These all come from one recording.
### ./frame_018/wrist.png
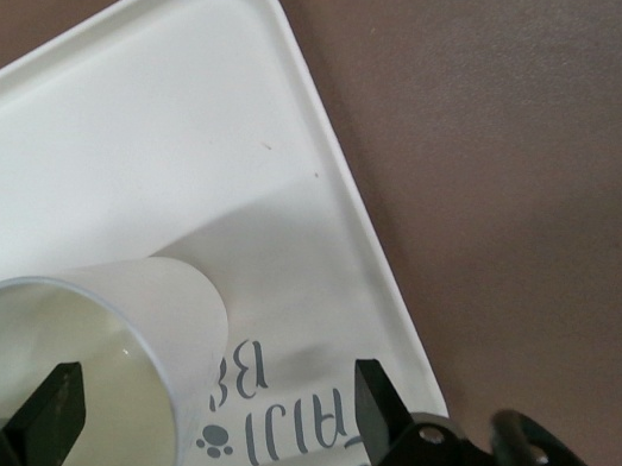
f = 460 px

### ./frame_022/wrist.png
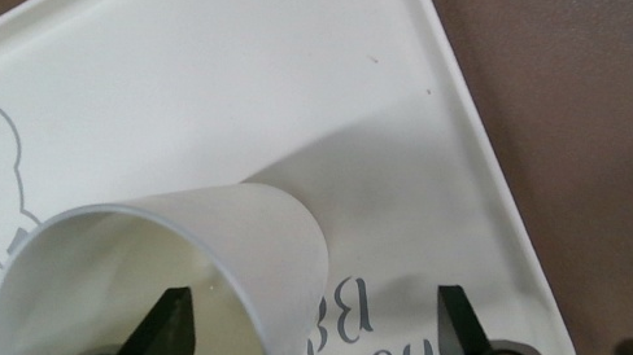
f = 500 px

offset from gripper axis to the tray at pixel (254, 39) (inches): 0.9 left, 3.4 up
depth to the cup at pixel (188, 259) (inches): 7.3
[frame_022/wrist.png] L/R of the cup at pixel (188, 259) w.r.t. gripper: left
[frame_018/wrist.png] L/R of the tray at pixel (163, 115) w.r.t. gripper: left
